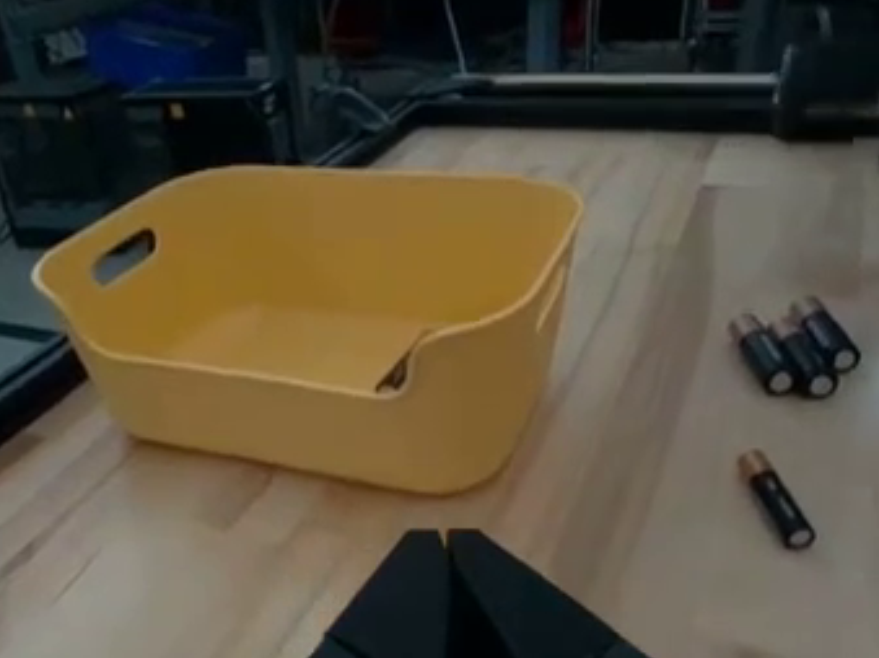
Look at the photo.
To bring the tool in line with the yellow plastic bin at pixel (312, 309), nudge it left.
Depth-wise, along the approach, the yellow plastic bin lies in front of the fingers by 12.9 in.
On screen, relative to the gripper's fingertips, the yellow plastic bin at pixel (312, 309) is higher.
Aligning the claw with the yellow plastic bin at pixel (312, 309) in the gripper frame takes 1.4 in left and 1.5 in down.
